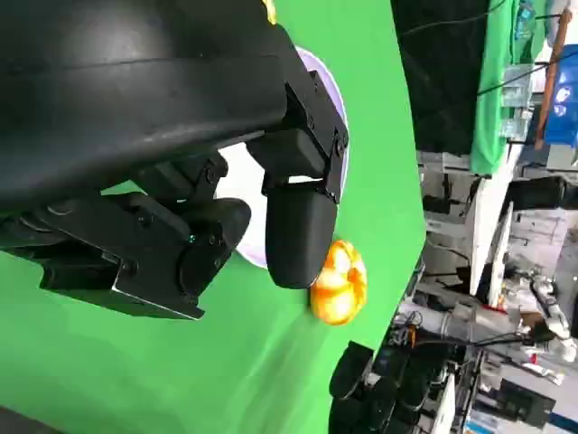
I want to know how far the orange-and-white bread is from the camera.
41.9 cm
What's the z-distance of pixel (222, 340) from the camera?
31.9 cm
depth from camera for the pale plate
31.1 cm
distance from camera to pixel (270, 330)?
37.7 cm
